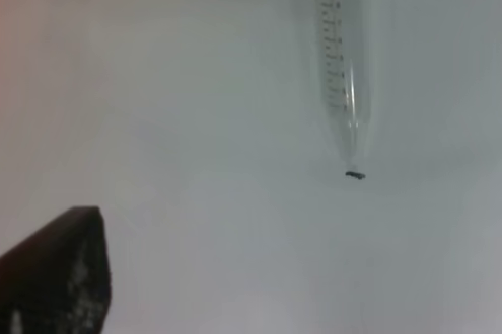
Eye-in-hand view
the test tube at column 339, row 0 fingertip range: 134 millimetres
